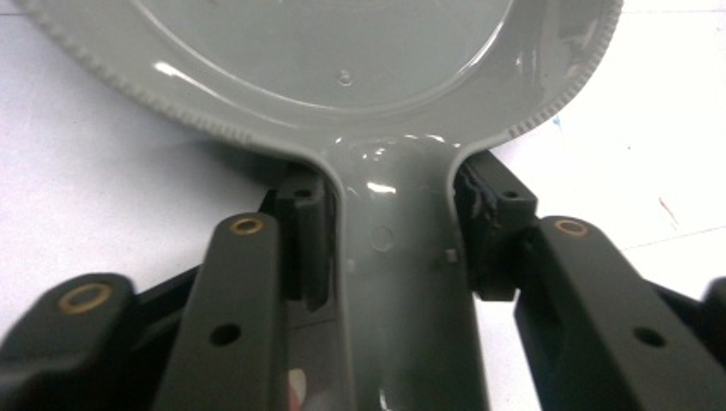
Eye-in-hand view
Checking: how far is point (485, 103) from my camera right now?
(A) 5.6 centimeters (B) 11.1 centimeters (C) 1.4 centimeters (D) 2.8 centimeters
-> B
depth of point (500, 264)
(A) 8.4 centimeters (B) 4.1 centimeters (C) 17.2 centimeters
-> A
So how far away from us is point (168, 266) in this picture?
(A) 9.7 centimeters (B) 6.7 centimeters (C) 14.1 centimeters
-> A
From the camera's viewpoint, is point (403, 336) closer in than point (524, 19)?
(A) No (B) Yes
-> B
Figure out whether point (19, 298) or point (403, 60) is nearer the camera.
(A) point (19, 298) (B) point (403, 60)
-> A
distance from point (403, 60) to point (403, 336)?
(A) 5.0 centimeters (B) 14.0 centimeters (C) 8.3 centimeters
-> C
Distance, point (19, 298) to point (500, 264)?
(A) 22.8 centimeters (B) 11.3 centimeters (C) 2.8 centimeters (D) 5.6 centimeters
-> B
